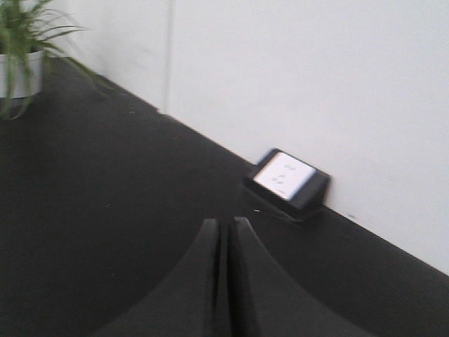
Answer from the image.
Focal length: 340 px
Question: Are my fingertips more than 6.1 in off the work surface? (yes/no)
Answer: yes

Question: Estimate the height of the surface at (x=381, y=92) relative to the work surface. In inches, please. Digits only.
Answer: 9.6

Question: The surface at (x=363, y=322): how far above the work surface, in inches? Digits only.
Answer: 0.0

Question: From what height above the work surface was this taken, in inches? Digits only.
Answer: 15.2

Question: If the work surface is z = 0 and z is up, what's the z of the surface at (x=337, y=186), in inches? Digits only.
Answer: 2.0

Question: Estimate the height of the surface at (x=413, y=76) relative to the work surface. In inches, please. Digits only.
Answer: 11.0

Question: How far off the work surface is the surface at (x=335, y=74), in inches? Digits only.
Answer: 9.9

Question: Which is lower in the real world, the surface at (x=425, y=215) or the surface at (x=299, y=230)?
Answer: surface at (x=299, y=230)

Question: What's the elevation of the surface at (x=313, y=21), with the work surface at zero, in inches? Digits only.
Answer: 12.8

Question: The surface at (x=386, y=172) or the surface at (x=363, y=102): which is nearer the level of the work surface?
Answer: surface at (x=386, y=172)

